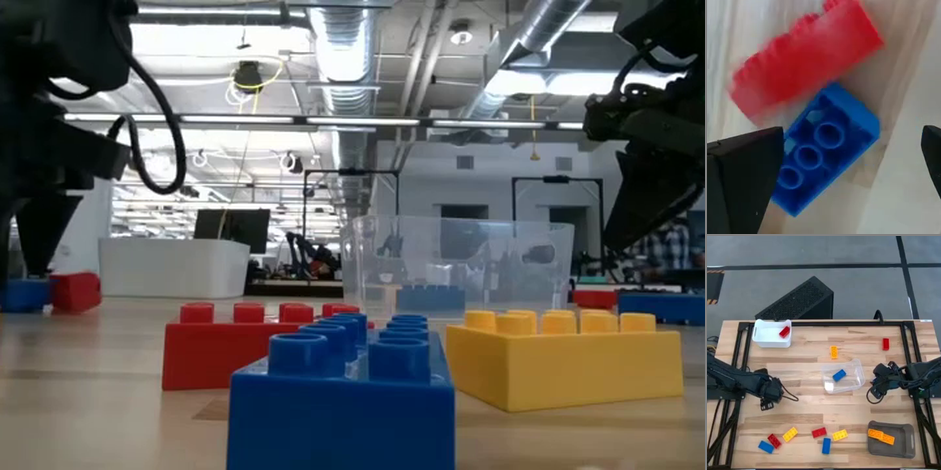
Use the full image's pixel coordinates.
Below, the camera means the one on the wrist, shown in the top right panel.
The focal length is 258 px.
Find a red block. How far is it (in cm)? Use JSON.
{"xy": [807, 56], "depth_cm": 10.7}
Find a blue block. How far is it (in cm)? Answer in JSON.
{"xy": [823, 147], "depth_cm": 12.0}
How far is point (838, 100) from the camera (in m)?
0.117
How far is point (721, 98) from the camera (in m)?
0.154
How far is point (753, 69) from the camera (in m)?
0.113
